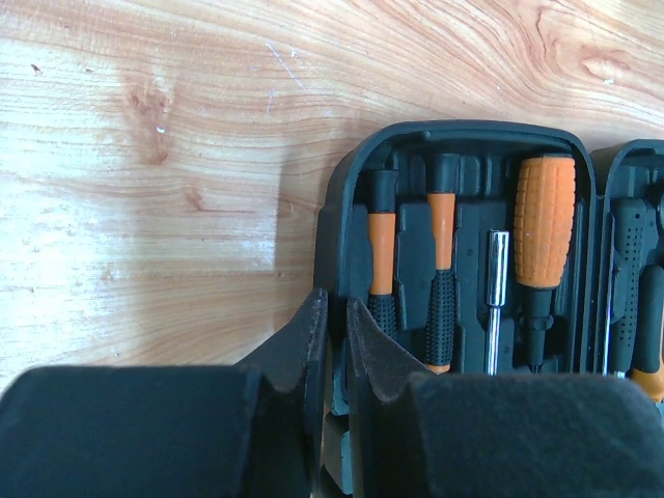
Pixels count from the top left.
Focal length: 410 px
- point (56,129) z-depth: 12.5 centimeters
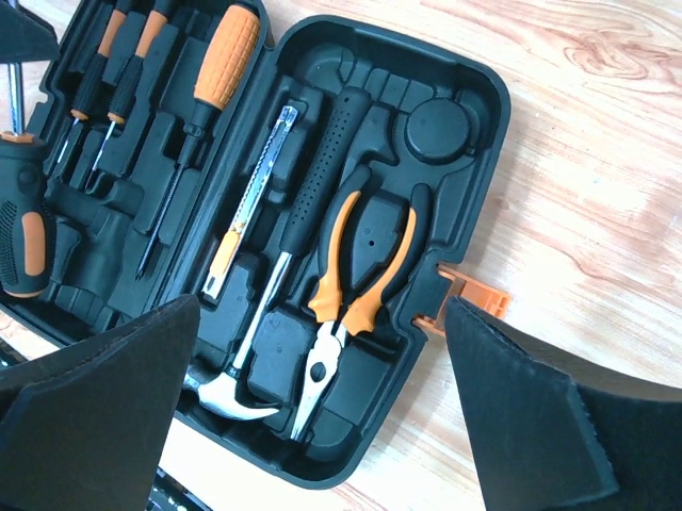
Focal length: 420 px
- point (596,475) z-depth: 6.5 centimeters
